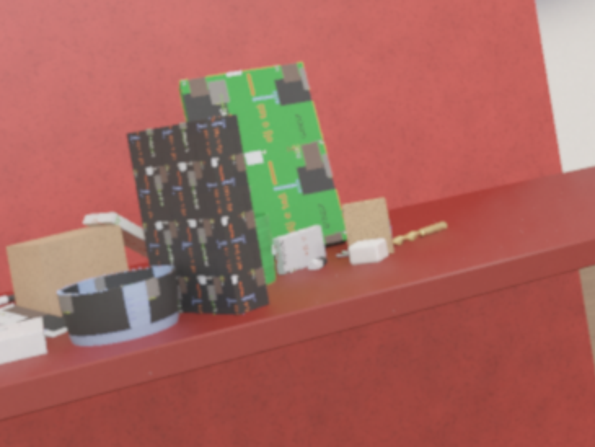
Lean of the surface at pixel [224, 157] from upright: 0°
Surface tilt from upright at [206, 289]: 0°
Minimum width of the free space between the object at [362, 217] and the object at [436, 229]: 2 centimeters
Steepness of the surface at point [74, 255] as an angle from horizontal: 90°
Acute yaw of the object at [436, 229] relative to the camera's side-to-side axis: 44°
